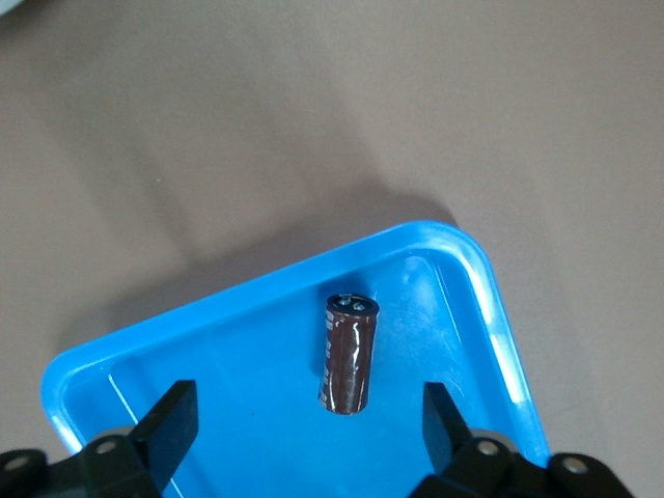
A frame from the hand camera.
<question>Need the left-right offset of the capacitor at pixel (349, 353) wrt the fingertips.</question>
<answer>My estimate is 1.8 cm to the right.</answer>
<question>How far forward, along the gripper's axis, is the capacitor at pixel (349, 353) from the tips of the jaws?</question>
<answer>The capacitor at pixel (349, 353): 4.8 cm.</answer>
